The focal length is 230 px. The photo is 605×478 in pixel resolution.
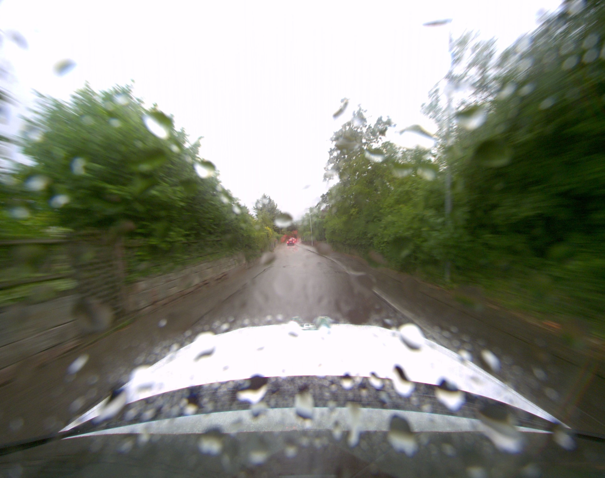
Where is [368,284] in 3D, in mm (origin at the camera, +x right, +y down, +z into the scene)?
(1818, 1367, 6676)

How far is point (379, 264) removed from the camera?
1028cm

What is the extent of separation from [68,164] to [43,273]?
2271mm

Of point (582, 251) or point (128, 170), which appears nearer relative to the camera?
point (582, 251)

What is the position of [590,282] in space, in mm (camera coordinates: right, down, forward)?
(3678, 575, 2934)

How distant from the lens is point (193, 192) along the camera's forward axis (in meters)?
6.53

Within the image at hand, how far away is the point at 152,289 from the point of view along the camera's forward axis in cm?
480

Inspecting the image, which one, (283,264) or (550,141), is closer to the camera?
(550,141)

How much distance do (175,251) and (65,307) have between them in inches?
120

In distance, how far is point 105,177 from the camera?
4.38 meters

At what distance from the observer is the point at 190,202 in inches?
260

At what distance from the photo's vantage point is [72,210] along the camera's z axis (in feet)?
16.3

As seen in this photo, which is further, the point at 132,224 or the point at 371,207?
the point at 371,207

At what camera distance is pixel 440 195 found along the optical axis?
19.1ft

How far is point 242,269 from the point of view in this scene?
11019mm

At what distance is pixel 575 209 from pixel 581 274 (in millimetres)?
909

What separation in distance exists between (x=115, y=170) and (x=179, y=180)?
1.42 meters

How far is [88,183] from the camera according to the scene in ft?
13.5

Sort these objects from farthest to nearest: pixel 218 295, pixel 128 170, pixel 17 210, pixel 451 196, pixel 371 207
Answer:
pixel 371 207 > pixel 218 295 > pixel 451 196 > pixel 128 170 > pixel 17 210

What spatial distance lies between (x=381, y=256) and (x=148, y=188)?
8.65m

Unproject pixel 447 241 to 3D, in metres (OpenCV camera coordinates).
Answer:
(2.91, 0.09, 4.68)

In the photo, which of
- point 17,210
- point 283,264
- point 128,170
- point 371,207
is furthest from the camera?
point 283,264

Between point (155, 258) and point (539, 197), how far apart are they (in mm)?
7478
